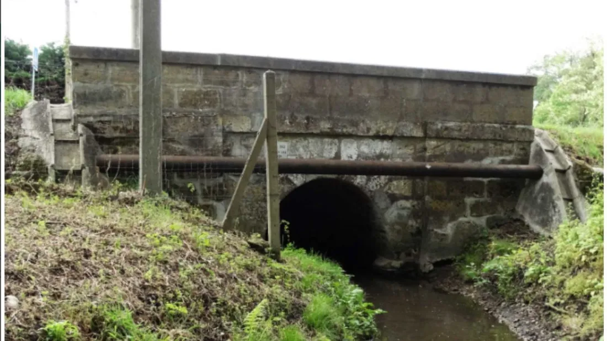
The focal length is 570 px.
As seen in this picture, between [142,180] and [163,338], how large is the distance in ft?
10.1

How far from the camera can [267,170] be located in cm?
594

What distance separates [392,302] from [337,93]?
118 inches

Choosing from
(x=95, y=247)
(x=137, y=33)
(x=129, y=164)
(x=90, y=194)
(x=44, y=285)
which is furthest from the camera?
(x=137, y=33)

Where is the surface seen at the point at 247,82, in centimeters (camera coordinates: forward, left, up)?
(783, 77, 121)

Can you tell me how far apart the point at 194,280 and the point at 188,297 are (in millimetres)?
263

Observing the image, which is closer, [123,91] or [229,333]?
[229,333]

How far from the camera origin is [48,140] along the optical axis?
7090mm

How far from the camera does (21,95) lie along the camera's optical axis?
8.67m

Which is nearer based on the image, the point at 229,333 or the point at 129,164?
the point at 229,333

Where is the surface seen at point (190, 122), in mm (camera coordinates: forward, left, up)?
(7621, 1518, 650)

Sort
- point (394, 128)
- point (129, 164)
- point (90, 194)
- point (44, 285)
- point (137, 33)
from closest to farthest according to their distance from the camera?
point (44, 285) < point (90, 194) < point (129, 164) < point (394, 128) < point (137, 33)

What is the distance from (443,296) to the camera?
25.5 ft

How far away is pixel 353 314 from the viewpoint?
5746mm

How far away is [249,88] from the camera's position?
7844 millimetres

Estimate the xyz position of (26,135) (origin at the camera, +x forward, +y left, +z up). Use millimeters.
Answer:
(7266, 3531, 444)

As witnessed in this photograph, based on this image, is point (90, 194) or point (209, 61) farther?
point (209, 61)

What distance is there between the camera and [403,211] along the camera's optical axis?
8.69 metres

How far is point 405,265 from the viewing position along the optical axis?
8836 millimetres

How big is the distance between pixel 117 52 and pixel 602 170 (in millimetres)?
6976

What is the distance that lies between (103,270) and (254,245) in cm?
224

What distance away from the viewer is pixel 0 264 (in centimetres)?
236

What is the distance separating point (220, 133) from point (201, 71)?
2.81 feet
